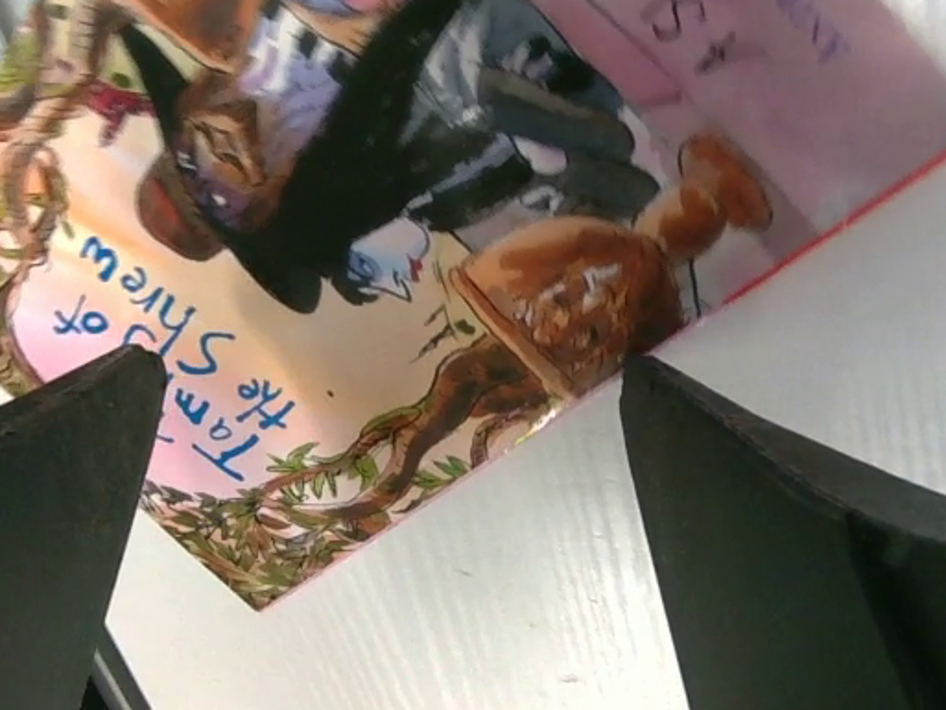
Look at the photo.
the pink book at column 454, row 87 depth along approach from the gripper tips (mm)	29
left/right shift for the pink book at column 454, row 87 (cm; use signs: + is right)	1
